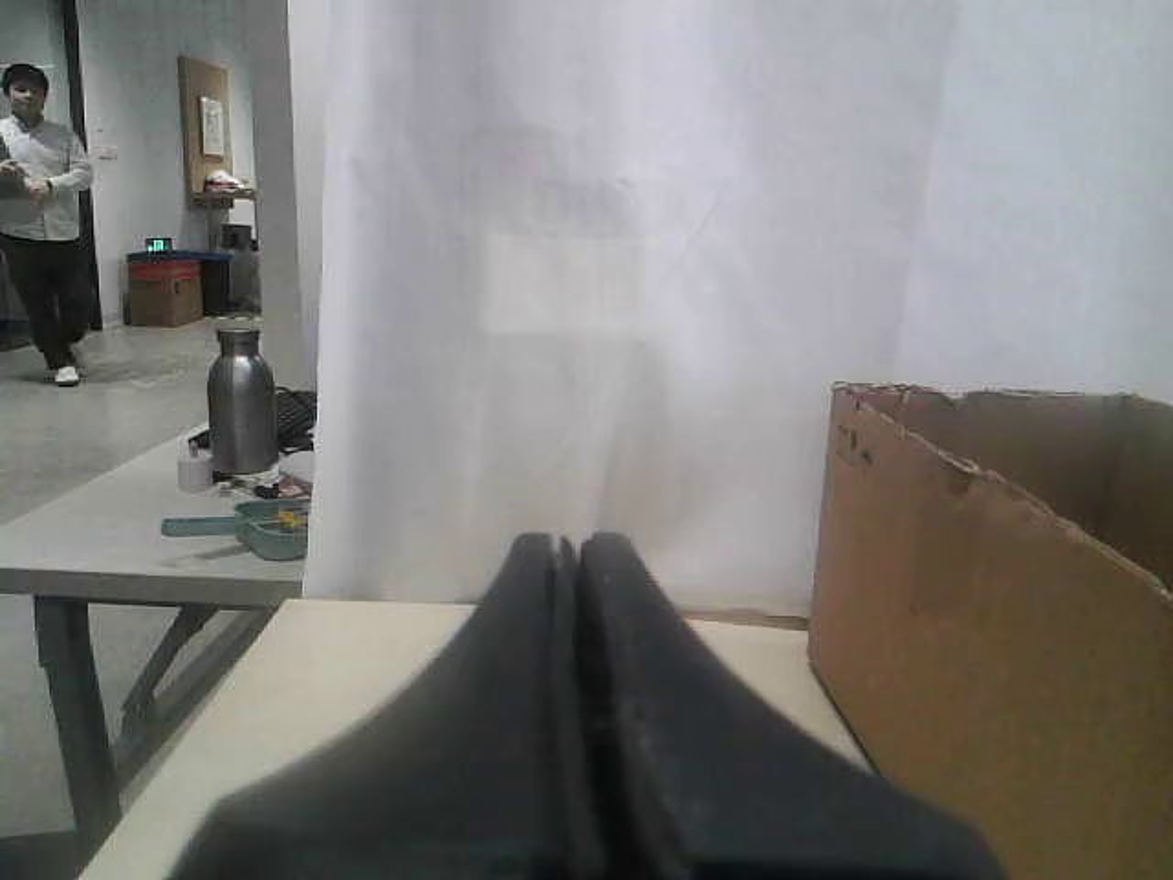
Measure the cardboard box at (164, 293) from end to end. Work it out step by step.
True span ≈ 37.7 cm
Edge pixels: (164, 261), (164, 325)
Apparent span = 325 − 261 = 64 px
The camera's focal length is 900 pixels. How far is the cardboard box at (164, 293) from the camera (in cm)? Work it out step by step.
Depth = focal length × true span / apparent span = 900 × 37.7 / 64 = 530.2 cm
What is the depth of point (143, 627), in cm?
205.2
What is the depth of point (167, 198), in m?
5.24
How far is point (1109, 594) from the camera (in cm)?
32.1
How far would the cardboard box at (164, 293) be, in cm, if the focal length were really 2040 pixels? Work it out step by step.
Depth = focal length × true span / apparent span = 2040 × 37.7 / 64 = 1201.7 cm
